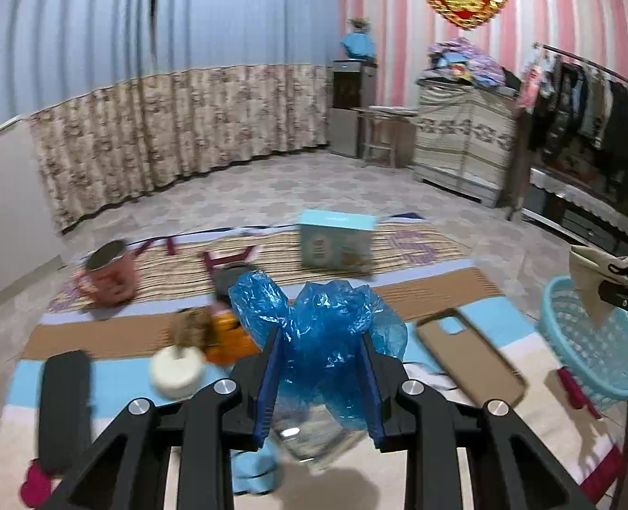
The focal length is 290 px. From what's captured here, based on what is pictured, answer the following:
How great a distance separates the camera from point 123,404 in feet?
0.699

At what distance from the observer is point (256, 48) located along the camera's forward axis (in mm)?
2041

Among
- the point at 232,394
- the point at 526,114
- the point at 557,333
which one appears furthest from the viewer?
the point at 526,114

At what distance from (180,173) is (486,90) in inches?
96.15

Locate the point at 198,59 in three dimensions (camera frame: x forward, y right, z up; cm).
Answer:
(177.9, -92.5, 157.7)

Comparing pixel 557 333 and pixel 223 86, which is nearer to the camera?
pixel 557 333

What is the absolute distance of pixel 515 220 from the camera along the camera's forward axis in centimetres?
169.6

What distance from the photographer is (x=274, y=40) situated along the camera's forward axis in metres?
2.095

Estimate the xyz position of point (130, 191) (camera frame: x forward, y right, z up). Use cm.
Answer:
(188.6, -144.2, 50.5)

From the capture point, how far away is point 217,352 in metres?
0.269

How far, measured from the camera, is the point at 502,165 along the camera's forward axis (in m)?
1.651

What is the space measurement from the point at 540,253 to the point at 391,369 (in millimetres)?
1840

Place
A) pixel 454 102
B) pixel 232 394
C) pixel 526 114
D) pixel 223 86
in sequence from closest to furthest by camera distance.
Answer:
pixel 232 394, pixel 526 114, pixel 454 102, pixel 223 86

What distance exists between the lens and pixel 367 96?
2.495 m

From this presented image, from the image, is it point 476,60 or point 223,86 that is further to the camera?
point 223,86

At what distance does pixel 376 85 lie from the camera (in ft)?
8.224

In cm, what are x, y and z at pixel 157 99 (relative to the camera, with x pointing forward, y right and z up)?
(169.0, -117.1, 117.4)

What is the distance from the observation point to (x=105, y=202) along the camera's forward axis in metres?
1.771

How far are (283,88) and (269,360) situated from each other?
285.9cm

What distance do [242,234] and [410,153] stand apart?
2.375 metres

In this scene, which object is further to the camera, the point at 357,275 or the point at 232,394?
the point at 357,275

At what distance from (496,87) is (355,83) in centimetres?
142.1

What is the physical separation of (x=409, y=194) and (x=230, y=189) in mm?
1301
